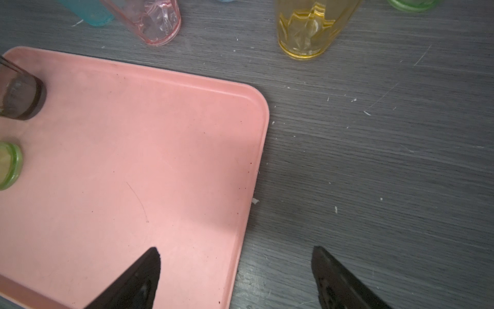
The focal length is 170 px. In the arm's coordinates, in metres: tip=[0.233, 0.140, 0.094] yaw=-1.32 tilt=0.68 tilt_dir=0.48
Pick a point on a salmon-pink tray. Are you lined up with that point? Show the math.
Salmon-pink tray: pixel (141, 143)
Spot straight below the gripper: (250, 225)
Gap right in the image ≈ -0.126 m
Gap up in the image ≈ 0.084 m
Image right, in the arm's axes = (cos(yaw), sin(yaw)) = (cos(-1.32), sin(-1.32)) = (0.248, -0.969)
Image up, in the arm's axes = (-sin(yaw), cos(yaw)) = (0.969, 0.248)
Move = gap right × image right + gap up × image up = -0.126 × (0.248, -0.969) + 0.084 × (0.969, 0.248) = (0.050, 0.143) m
Target = tip + move = (0.233, 0.140) + (0.050, 0.143) = (0.283, 0.283) m
Length of the move = √(0.050² + 0.143²) = 0.151 m
Lined up (within 0.02 m)? 0.151 ≥ 0.02, so no
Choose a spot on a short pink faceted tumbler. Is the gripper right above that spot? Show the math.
Short pink faceted tumbler: pixel (151, 17)
Spot straight below the gripper: (250, 225)
Gap right in the image ≈ -0.100 m
Gap up in the image ≈ 0.205 m
Image right, in the arm's axes = (cos(yaw), sin(yaw)) = (cos(-1.32), sin(-1.32)) = (0.248, -0.969)
Image up, in the arm's axes = (-sin(yaw), cos(yaw)) = (0.969, 0.248)
Move = gap right × image right + gap up × image up = -0.100 × (0.248, -0.969) + 0.205 × (0.969, 0.248) = (0.174, 0.148) m
Target = tip + move = (0.233, 0.140) + (0.174, 0.148) = (0.407, 0.288) m
Length of the move = √(0.174² + 0.148²) = 0.228 m
Lined up (within 0.02 m)? 0.228 ≥ 0.02, so no
